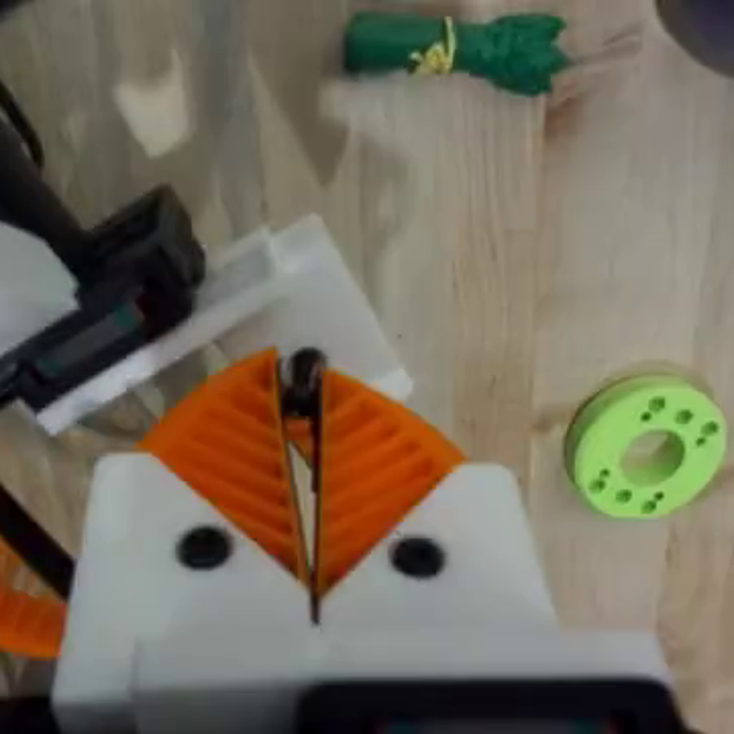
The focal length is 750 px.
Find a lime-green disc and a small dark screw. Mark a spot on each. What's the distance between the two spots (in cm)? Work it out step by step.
Lime-green disc: at (637, 482), depth ≈ 43.2 cm
Small dark screw: at (204, 541), depth ≈ 13.9 cm
Offset in the image plane ≈ 21.7 cm
Depth offset = 43.2 - 13.9 = 29.3 cm
Straight-line distance = √(offset in the image plane² + depth offset²) = √(21.7² + 29.3²) = 36.5 cm
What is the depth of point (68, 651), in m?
0.119
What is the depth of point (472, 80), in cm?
35.0
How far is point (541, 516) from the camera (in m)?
0.458
